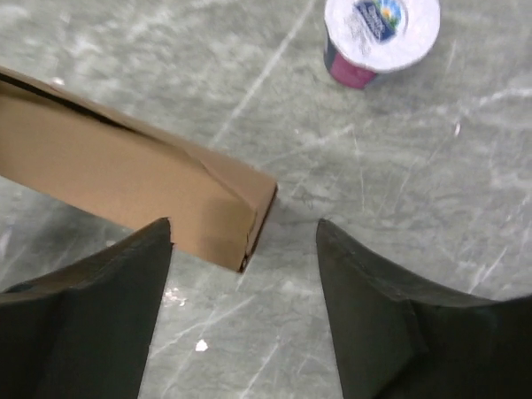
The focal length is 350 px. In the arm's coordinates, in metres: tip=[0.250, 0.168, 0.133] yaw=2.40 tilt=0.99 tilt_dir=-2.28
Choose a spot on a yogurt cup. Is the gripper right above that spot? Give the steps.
Yogurt cup: at (381, 19)
Where the gripper would land: (248, 227)
Gap right in the image: about 0.083 m
Gap up in the image: about 0.133 m
Image right, in the arm's axes = (cos(yaw), sin(yaw)) = (cos(2.40), sin(2.40)) = (-0.737, 0.675)
Image up, in the arm's axes = (-sin(yaw), cos(yaw)) = (-0.675, -0.737)
Move = gap right * image right + gap up * image up = 0.083 * (-0.737, 0.675) + 0.133 * (-0.675, -0.737) = (-0.151, -0.042) m
Target = tip + move = (0.250, 0.168) + (-0.151, -0.042) = (0.099, 0.126) m
Length of the move = sqrt((-0.151)^2 + (-0.042)^2) = 0.157 m
Lined up (within 0.02 m)? 0.157 >= 0.02, so no
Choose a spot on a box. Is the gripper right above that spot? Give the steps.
Box: at (65, 146)
Where the gripper would land: (248, 227)
Gap right in the image: about -0.101 m
Gap up in the image: about 0.044 m
Image right, in the arm's axes = (cos(yaw), sin(yaw)) = (cos(2.40), sin(2.40)) = (-0.737, 0.675)
Image up, in the arm's axes = (-sin(yaw), cos(yaw)) = (-0.675, -0.737)
Move = gap right * image right + gap up * image up = -0.101 * (-0.737, 0.675) + 0.044 * (-0.675, -0.737) = (0.045, -0.101) m
Target = tip + move = (0.250, 0.168) + (0.045, -0.101) = (0.295, 0.067) m
Length of the move = sqrt(0.045^2 + (-0.101)^2) = 0.111 m
Lined up (within 0.02 m)? 0.111 >= 0.02, so no
